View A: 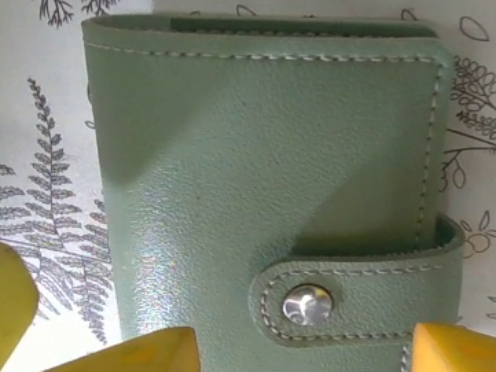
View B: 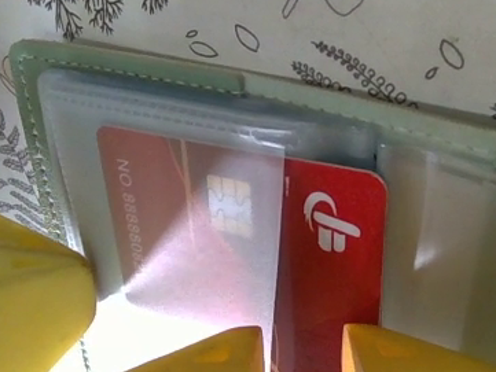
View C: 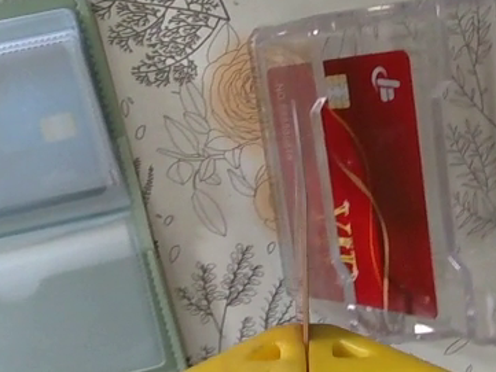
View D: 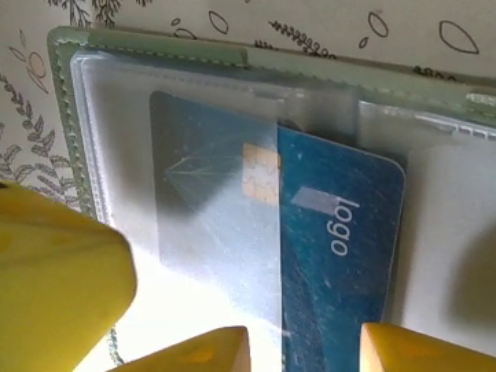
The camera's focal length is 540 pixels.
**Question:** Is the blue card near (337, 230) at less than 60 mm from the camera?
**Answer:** no

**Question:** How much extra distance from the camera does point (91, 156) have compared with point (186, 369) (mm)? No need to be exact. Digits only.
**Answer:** 75

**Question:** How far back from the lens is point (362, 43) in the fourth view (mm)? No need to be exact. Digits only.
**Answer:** 86

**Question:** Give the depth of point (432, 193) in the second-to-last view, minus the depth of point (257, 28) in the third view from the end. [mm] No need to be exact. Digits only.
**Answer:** 71

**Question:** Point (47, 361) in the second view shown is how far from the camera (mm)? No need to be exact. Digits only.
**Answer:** 116

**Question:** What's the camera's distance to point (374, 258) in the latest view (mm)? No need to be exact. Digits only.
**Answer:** 93

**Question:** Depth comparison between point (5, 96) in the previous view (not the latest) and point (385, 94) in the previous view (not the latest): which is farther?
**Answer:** point (5, 96) in the previous view (not the latest)

